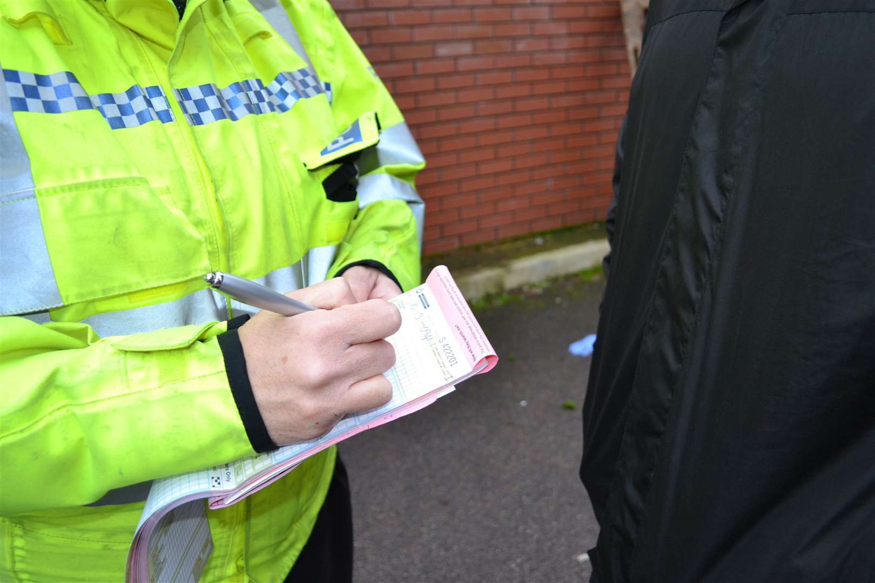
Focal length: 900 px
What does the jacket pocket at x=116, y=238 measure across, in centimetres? 13.0 cm wide.
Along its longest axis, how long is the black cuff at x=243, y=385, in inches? Roughly 3.9 in.
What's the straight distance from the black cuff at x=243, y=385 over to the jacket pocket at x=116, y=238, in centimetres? That's roughly 16.3 cm.
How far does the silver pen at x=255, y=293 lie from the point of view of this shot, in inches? Its depth is about 24.9 in.
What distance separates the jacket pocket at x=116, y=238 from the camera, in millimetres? Close to 711 mm.
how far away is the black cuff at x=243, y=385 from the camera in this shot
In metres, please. Approximately 0.667 m.
